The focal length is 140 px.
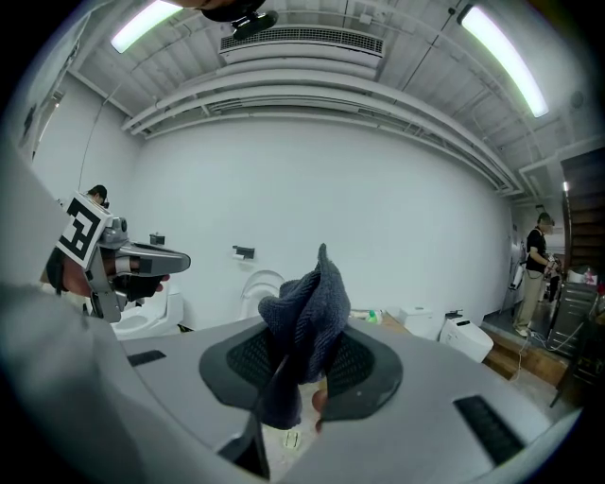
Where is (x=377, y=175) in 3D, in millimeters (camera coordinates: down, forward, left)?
(-650, 1185, -696)

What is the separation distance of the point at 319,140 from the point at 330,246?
1010mm

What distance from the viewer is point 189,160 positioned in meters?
1.188

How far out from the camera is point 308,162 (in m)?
1.186

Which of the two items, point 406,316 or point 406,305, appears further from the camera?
point 406,305

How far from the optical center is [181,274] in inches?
47.39

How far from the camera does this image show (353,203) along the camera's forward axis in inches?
46.74

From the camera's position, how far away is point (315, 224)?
1190 millimetres

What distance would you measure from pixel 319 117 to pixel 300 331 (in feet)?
5.355

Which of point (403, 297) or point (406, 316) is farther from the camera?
point (403, 297)

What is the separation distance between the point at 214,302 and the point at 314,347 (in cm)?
151.4

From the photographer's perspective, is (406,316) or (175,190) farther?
(175,190)

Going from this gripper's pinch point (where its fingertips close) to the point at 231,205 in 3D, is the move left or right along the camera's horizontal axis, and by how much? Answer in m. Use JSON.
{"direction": "left", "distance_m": 0.652}

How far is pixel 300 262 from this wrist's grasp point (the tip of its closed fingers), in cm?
109.1

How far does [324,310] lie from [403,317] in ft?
4.676

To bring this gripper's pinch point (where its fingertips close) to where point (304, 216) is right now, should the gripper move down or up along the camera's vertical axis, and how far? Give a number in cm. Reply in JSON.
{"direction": "up", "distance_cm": 29.1}

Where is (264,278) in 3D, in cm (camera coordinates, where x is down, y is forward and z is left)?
(24.1, 96.9, 27.8)

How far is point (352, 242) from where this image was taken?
1.189 meters

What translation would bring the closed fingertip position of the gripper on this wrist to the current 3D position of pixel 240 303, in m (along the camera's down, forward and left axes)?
(0.374, 0.822, 0.444)

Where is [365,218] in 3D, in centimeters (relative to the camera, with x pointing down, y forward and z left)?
(-22.2, 118.8, -54.0)

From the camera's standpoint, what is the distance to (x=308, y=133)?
118.1 centimetres

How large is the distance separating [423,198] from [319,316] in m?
1.733

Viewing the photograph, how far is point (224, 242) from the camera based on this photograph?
3.926ft

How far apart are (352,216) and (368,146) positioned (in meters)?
0.769

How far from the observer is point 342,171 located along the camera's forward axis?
118.6 cm
